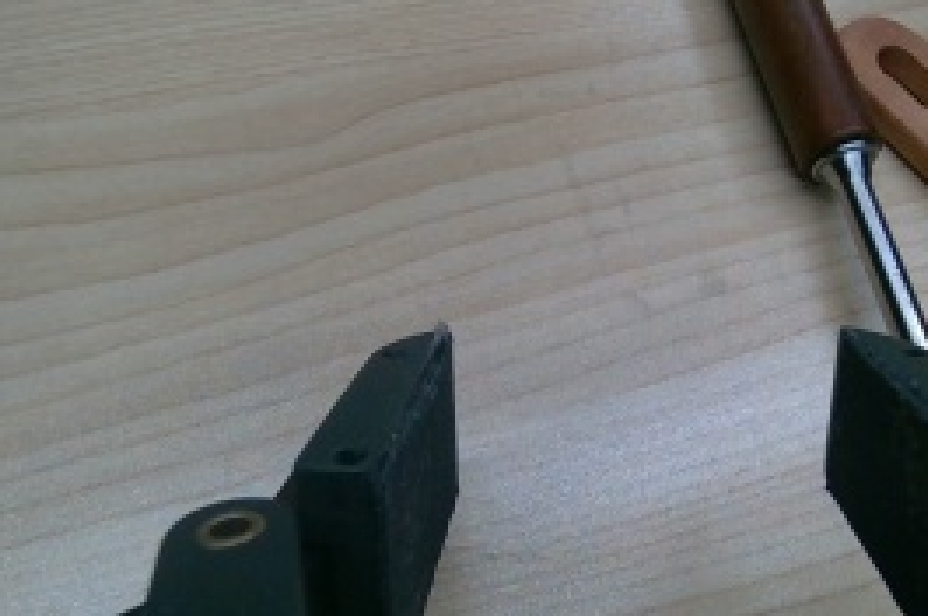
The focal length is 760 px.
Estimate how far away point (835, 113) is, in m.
0.16
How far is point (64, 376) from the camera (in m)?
0.13
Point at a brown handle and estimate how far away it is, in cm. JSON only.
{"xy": [807, 78], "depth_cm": 16.0}
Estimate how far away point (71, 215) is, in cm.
14.7
